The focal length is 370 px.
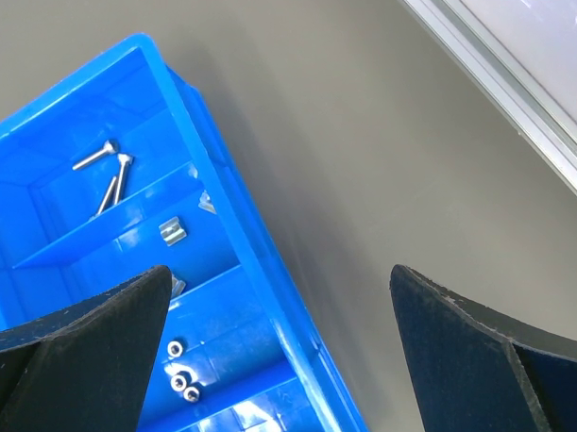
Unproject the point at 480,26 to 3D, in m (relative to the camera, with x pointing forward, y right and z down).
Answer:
(0.292, 0.151, -0.149)

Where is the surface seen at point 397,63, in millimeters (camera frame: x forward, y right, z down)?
(300, 88, -123)

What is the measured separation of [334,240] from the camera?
0.981 feet

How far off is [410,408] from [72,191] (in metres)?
0.351

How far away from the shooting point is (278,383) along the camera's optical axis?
24.4cm

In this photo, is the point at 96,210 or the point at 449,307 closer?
the point at 449,307

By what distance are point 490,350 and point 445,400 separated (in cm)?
3.1

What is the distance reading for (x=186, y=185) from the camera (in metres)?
0.300

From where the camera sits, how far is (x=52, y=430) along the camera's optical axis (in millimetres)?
75

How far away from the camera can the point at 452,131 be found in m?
0.288

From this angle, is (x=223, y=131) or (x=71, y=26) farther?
(x=71, y=26)

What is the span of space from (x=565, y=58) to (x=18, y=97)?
48.5 cm

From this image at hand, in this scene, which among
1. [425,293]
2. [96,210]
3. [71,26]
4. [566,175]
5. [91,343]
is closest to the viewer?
[91,343]

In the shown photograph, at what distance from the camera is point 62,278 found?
325mm

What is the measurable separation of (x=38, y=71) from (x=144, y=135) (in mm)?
144

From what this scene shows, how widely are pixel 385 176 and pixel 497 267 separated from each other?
107 mm

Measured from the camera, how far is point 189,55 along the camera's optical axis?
337 mm

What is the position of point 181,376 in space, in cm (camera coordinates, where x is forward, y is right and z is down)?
(31.0, -9.1, 13.7)

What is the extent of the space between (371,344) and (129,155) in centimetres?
26.4

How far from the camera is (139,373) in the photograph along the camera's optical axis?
117 millimetres

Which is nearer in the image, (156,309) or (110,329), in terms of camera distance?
(110,329)

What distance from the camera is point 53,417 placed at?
0.075m

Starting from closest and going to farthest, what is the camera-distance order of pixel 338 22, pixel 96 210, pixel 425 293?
pixel 425 293 < pixel 338 22 < pixel 96 210
